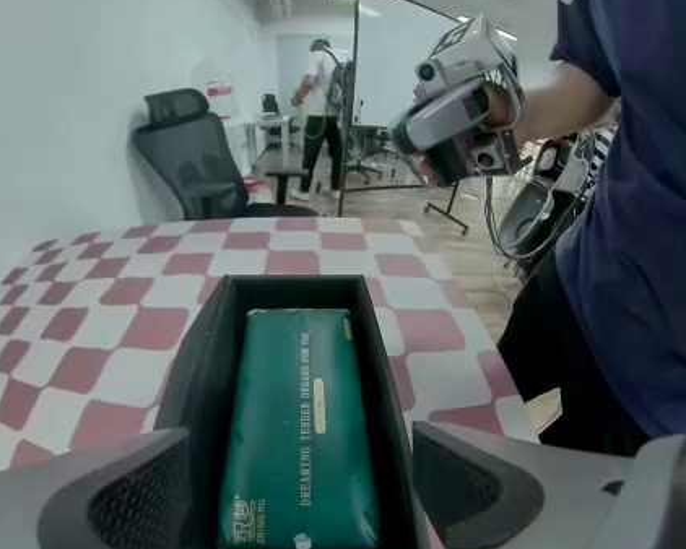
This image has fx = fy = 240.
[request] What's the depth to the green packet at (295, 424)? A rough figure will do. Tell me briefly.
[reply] The z-distance from the camera to the green packet at (295, 424) is 12 cm.
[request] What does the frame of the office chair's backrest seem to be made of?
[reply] Dark plastic
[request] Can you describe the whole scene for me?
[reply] A green packet sits in a black open box on a table with a checkered surface, between the jaws of a gripper. A person in a dark blue top stands on the right holding a handheld device with cables. Behind them are an office chair, a whiteboard and another person wearing a backpack.
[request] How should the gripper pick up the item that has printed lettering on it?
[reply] Grip its sides gently and lift straight up
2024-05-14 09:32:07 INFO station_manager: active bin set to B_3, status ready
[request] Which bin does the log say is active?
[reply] The log says the active bin is B_3.
